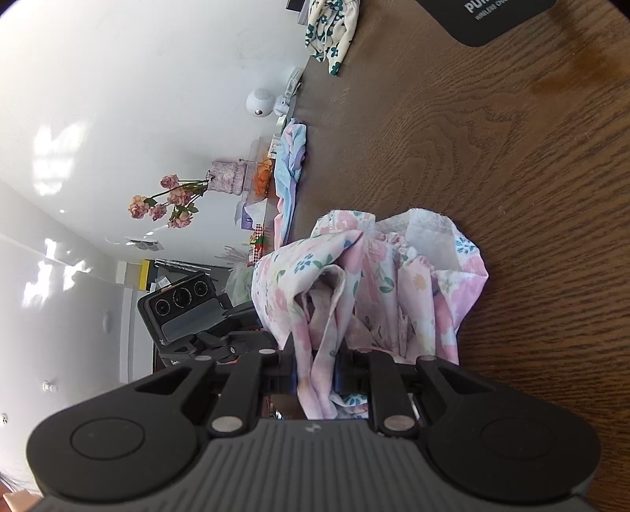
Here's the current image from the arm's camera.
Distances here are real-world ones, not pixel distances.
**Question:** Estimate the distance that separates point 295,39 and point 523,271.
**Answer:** 29.0 inches

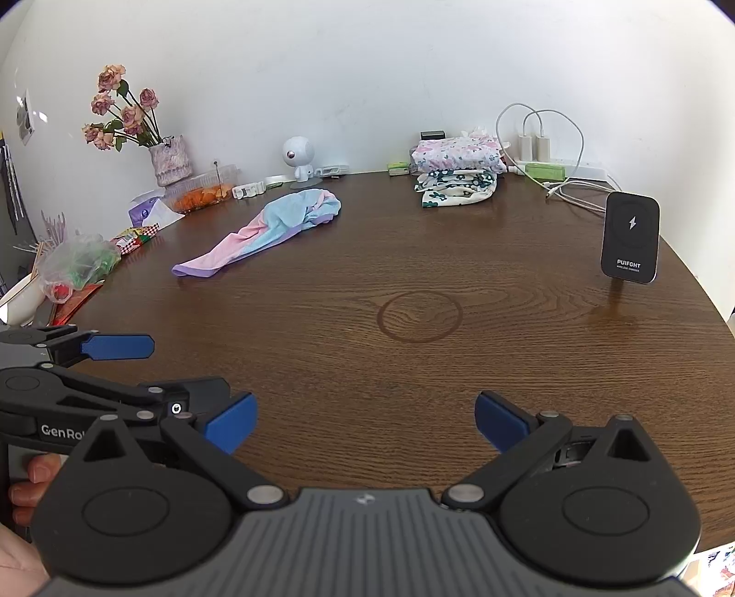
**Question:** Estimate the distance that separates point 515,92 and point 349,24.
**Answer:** 16.7 inches

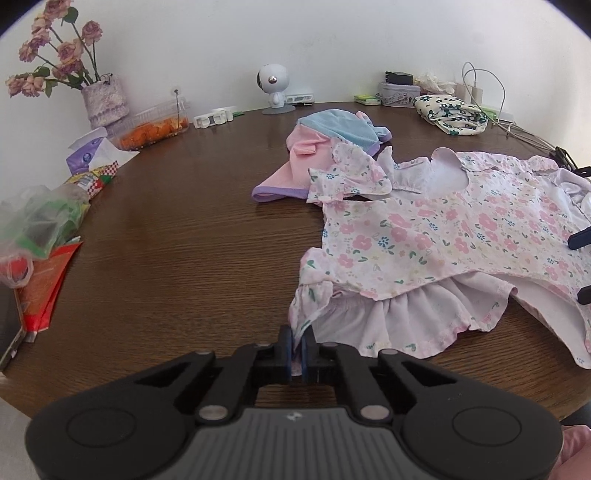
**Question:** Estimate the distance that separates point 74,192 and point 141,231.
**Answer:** 7.9 inches

